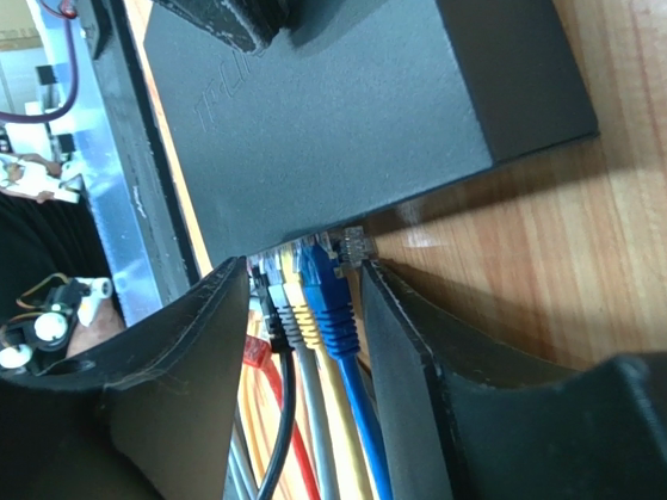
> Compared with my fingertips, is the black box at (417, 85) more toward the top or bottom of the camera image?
top
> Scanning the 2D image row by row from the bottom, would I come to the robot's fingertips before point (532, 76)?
yes
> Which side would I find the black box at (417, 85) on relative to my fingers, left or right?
right
